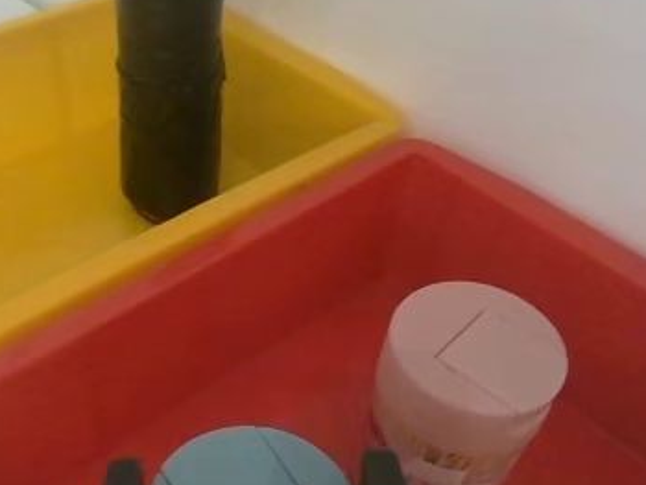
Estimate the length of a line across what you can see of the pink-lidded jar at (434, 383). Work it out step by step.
True size: about 4.6 cm
Edge pixels: (381, 353), (533, 438)
Apparent size = sqrt((533 - 381)^2 + (438 - 353)^2) = 174 px
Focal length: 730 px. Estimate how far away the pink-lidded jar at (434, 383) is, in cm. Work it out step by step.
Depth = focal length * true size / apparent size = 730 * 4.6 / 174 = 19.3 cm
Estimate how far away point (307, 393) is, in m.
0.281
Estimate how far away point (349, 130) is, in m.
0.309
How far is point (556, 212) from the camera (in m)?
0.259
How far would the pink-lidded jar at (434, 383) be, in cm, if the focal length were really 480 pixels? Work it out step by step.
Depth = focal length * true size / apparent size = 480 * 4.6 / 174 = 12.7 cm
